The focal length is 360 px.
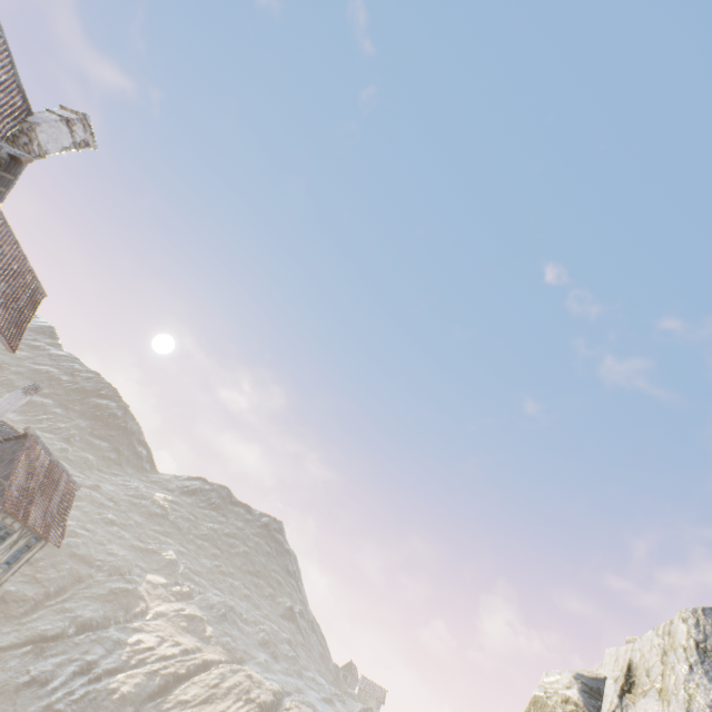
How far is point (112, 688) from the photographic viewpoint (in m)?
33.6

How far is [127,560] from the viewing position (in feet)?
189

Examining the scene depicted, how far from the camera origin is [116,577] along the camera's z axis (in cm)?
5125

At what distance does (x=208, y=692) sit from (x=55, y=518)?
32.8 metres

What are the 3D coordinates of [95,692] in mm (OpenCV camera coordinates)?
(-23633, 30486, 32250)

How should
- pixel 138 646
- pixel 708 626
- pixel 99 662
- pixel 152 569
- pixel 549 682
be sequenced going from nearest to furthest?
pixel 708 626
pixel 549 682
pixel 99 662
pixel 138 646
pixel 152 569

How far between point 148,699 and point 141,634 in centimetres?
977

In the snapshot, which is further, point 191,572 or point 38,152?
point 191,572

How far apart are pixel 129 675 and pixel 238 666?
15.4 metres

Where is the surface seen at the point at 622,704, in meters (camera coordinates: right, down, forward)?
(10.84, 14.19, 14.48)

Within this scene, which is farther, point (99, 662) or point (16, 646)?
point (99, 662)

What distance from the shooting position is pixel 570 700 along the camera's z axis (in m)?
17.7

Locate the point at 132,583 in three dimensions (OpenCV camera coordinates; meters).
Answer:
(-32.62, 33.27, 52.06)

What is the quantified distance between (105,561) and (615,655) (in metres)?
63.7

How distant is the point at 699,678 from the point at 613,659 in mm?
7721

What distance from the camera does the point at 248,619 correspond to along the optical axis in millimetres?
69062

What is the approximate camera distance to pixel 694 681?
12.1 meters

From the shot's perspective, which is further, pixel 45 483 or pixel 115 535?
pixel 115 535

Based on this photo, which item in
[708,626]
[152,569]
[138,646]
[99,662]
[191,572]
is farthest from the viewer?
[191,572]

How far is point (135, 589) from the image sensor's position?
50750 millimetres

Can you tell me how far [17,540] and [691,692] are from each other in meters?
30.3

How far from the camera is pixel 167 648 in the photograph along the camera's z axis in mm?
43688

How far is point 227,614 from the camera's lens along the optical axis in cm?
6209
